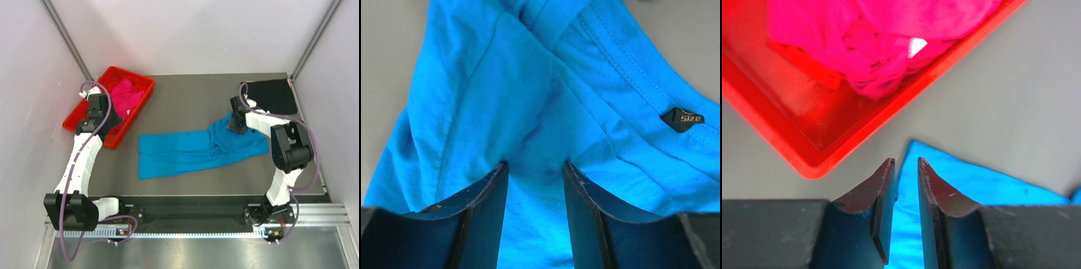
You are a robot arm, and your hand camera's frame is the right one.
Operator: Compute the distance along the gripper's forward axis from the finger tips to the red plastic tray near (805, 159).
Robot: ~0.054 m
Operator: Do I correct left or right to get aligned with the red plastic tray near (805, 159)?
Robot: left
